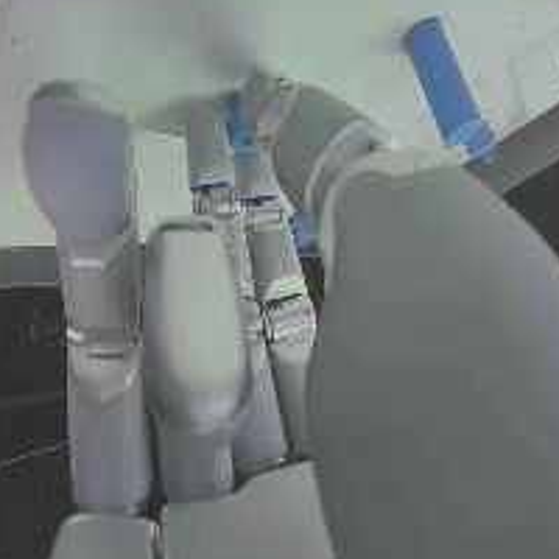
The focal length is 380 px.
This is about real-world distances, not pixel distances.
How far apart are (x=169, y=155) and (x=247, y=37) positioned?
64 mm

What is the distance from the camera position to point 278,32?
0.12 metres

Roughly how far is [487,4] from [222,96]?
124 mm

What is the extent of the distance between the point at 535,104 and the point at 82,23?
12.44 inches

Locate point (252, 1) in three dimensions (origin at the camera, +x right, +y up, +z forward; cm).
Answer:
(-1.1, 7.1, 10.8)

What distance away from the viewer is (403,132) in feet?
0.74

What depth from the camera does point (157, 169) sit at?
0.17m

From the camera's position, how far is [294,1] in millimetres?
113

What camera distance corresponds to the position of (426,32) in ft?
0.40

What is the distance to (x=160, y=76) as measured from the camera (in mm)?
124

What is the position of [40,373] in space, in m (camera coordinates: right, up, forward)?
(-0.455, -0.146, 0.647)

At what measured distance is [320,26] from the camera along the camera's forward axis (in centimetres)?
12.7

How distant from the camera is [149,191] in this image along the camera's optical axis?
0.617 ft

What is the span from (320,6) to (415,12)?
0.04m

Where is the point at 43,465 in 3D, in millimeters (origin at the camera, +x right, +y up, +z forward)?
(-440, -274, 609)

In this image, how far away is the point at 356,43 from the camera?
141 millimetres
